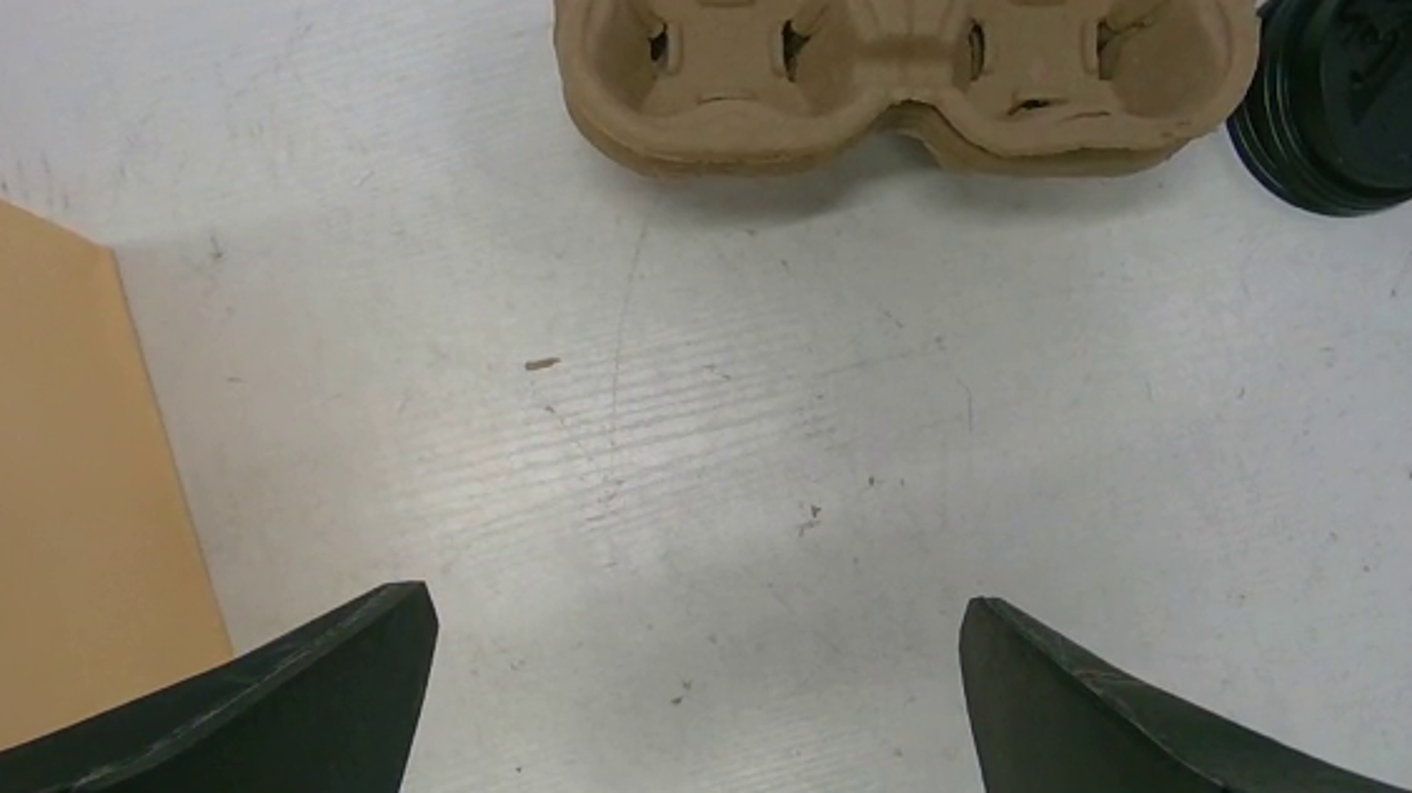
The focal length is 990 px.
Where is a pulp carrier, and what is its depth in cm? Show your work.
Pixel: (759, 136)
Edges: (554, 32), (1258, 32)
Apparent size = 1258 - 554 = 704 px
Real size ≈ 21.5 cm
Distance = focal length × real size / apparent size = 990 × 21.5 / 704 = 30.2 cm
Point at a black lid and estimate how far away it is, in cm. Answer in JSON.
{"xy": [1368, 51], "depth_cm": 34.6}
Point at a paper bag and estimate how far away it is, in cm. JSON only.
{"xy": [31, 464], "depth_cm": 27.3}
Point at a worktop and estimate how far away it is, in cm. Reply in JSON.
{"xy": [759, 441], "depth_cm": 36.1}
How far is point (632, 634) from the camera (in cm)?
35.9
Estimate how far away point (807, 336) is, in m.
0.36
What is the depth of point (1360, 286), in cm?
37.0
